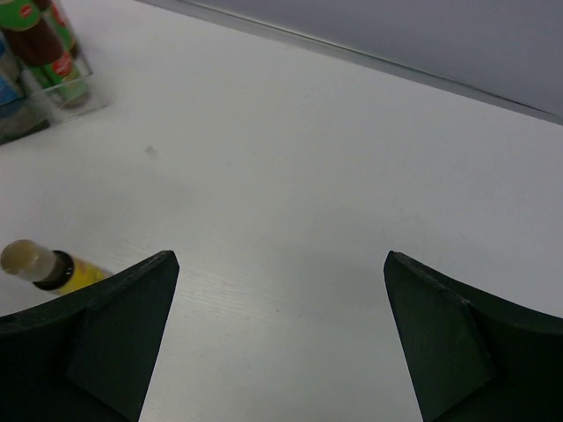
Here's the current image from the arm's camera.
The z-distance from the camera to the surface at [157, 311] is 0.128 m.
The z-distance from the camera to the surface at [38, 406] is 0.070 m.
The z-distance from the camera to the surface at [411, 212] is 0.465 m.
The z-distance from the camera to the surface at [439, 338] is 0.095 m.
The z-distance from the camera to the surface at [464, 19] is 0.487 m.
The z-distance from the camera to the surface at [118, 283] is 0.104 m.
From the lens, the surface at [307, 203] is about 0.458 m away.
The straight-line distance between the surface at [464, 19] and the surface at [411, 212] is 0.288 m.
